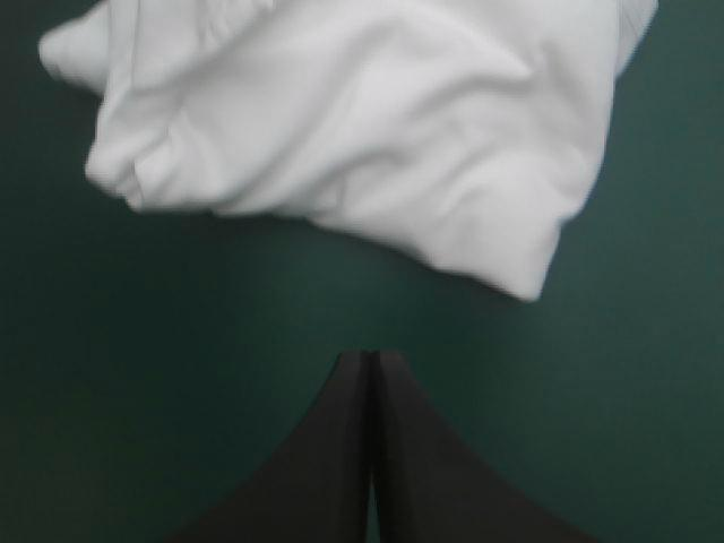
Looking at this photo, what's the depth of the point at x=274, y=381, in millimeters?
279 mm.
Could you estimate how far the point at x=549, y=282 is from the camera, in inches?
10.4 in.
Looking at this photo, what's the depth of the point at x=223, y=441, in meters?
0.281 m.
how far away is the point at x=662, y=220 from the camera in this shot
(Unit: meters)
0.257 m.
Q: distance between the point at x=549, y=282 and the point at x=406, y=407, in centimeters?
18.9 cm.
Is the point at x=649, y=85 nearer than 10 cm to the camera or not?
No.
